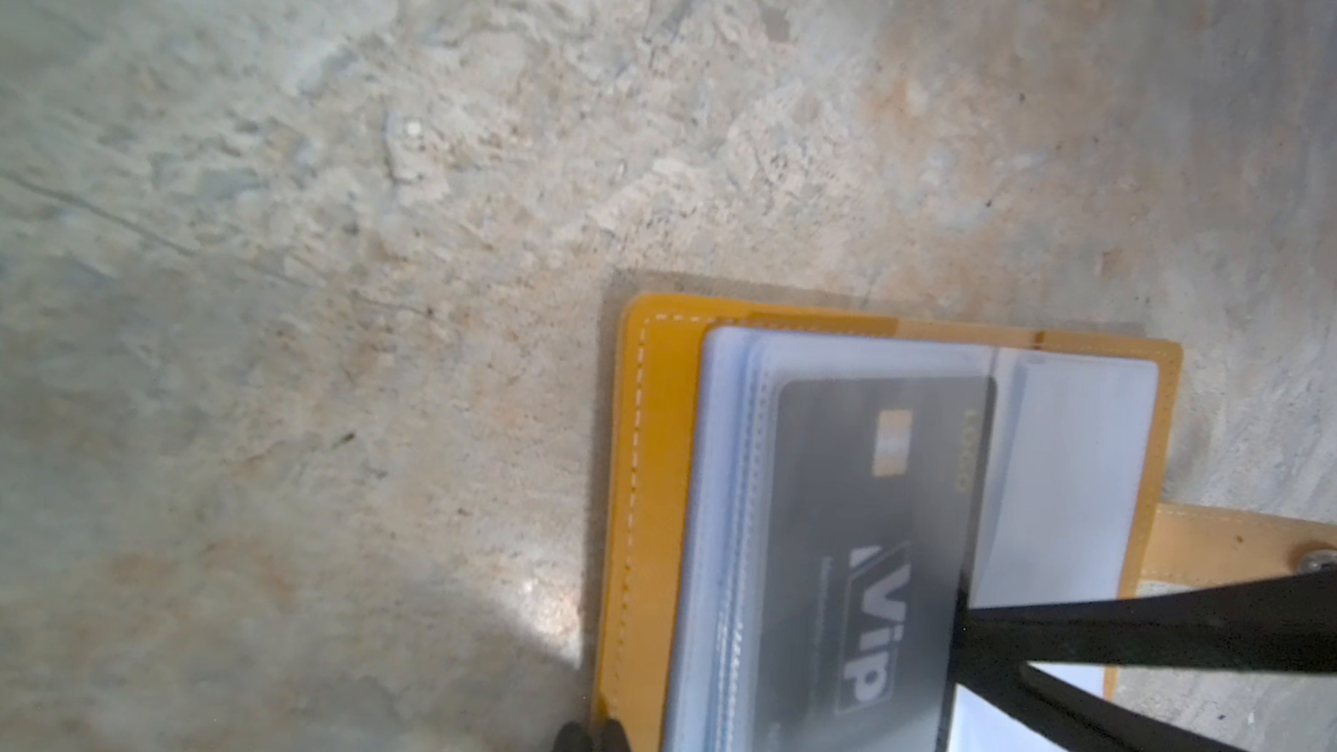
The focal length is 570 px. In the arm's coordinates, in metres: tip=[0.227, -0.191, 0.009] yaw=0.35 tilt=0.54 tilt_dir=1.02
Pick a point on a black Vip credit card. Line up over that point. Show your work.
Black Vip credit card: at (880, 590)
Going straight down, the gripper lands at: (594, 742)
Error right in the image: about 0.052 m
Error up in the image: about 0.020 m
Image right, in the arm's axes = (cos(yaw), sin(yaw)) = (cos(0.35), sin(0.35)) = (0.939, 0.343)
Image up, in the arm's axes = (-sin(yaw), cos(yaw)) = (-0.343, 0.939)
Move = error right * image right + error up * image up = 0.052 * (0.939, 0.343) + 0.020 * (-0.343, 0.939) = (0.042, 0.037) m
New position = tip + move = (0.227, -0.191) + (0.042, 0.037) = (0.269, -0.154) m
Distance to move = sqrt(0.042^2 + 0.037^2) = 0.056 m
Lined up before moving (within 0.02 m)? 0.056 >= 0.02, so no
